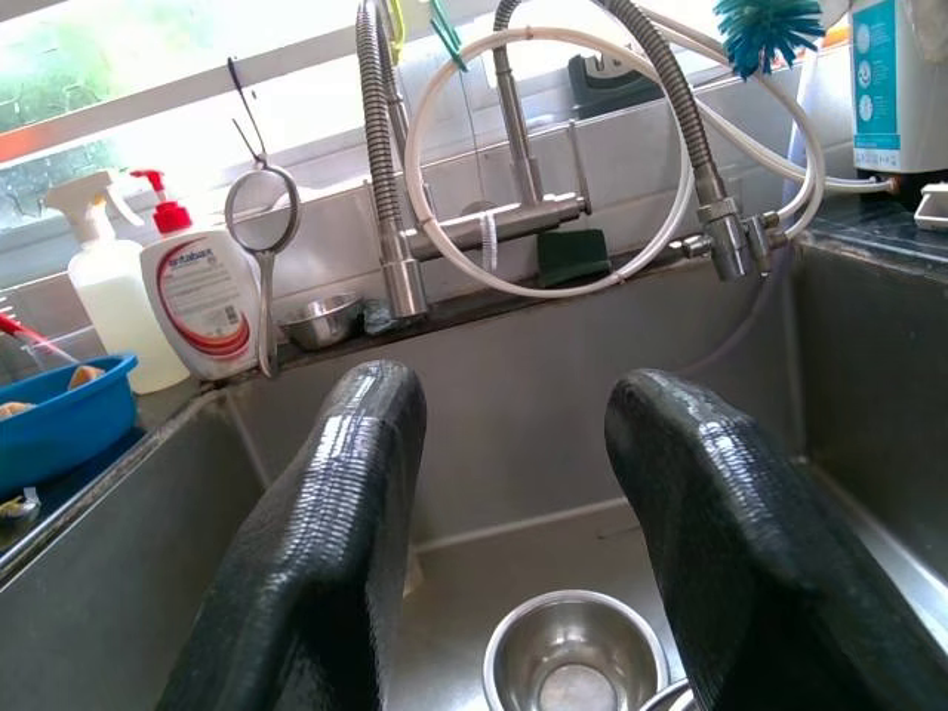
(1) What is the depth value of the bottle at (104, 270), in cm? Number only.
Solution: 51.5
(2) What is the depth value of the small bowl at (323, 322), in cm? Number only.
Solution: 51.3
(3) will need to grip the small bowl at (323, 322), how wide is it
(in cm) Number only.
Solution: 6.8
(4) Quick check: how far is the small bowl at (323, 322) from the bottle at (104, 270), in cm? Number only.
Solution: 20.0
